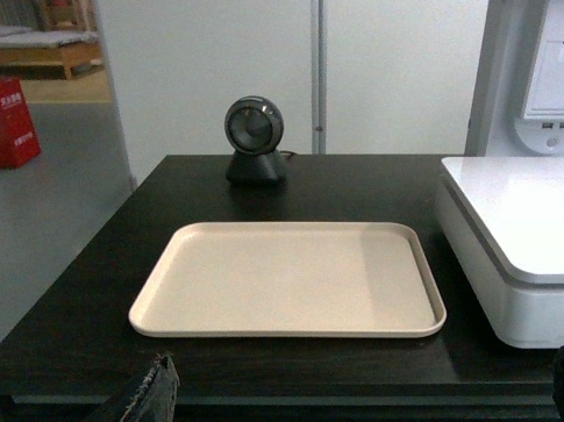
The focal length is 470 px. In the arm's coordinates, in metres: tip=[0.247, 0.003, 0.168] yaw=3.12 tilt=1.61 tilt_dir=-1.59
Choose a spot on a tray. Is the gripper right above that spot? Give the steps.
Tray: pixel (321, 280)
Going straight down, the gripper lands: below the image
Error right in the image ≈ -0.001 m
Error up in the image ≈ 0.361 m
Image right, in the arm's axes = (cos(yaw), sin(yaw)) = (cos(3.12), sin(3.12)) = (-1.000, 0.022)
Image up, in the arm's axes = (-sin(yaw), cos(yaw)) = (-0.022, -1.000)
Move = error right × image right + error up × image up = -0.001 × (-1.000, 0.022) + 0.361 × (-0.022, -1.000) = (-0.007, -0.361) m
New position = tip + move = (0.247, 0.003) + (-0.007, -0.361) = (0.240, -0.358) m
Distance to move = √((-0.007)² + (-0.361)²) = 0.361 m
Lined up (within 0.02 m)? 0.361 ≥ 0.02, so no
